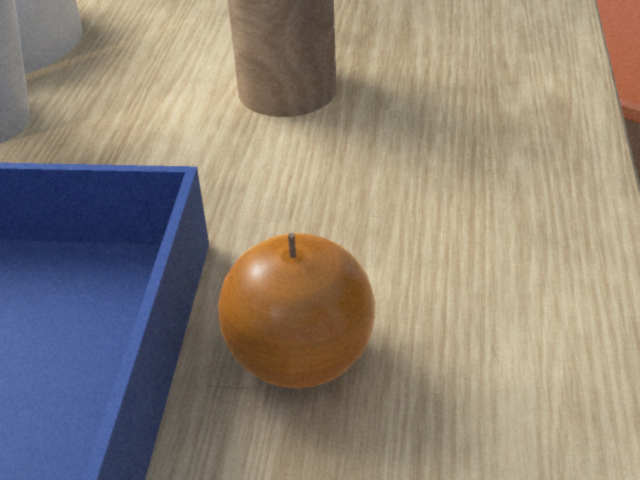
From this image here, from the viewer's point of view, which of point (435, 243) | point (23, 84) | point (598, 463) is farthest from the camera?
point (23, 84)

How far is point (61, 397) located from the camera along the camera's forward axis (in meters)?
0.35

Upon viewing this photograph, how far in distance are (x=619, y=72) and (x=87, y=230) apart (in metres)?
1.13

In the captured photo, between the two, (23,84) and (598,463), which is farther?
(23,84)

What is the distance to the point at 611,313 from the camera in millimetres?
380

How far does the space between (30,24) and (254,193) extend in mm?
197

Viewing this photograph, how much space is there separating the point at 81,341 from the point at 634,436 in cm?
22.3

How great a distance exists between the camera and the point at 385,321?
381mm

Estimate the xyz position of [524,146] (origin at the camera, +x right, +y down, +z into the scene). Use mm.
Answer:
(109, -50, 475)

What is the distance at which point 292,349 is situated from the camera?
321 mm

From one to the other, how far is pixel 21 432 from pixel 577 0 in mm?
453

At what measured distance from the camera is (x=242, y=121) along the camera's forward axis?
1.653ft

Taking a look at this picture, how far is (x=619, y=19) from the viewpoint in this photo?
1.50m

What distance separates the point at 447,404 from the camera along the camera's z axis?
34.6 cm

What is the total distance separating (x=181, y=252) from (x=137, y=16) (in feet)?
0.96

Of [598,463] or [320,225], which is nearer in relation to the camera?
[598,463]

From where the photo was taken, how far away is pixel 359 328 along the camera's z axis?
0.33 metres

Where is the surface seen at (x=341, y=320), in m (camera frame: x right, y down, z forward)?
(0.008, 0.029, 0.324)

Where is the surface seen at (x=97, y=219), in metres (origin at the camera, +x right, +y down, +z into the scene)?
(-0.103, -0.009, 0.414)

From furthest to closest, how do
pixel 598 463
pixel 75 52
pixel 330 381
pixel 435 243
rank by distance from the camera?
pixel 75 52 → pixel 435 243 → pixel 330 381 → pixel 598 463

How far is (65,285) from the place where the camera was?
40.2cm

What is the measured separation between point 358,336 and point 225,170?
0.17 m

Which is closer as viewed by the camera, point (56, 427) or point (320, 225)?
point (56, 427)
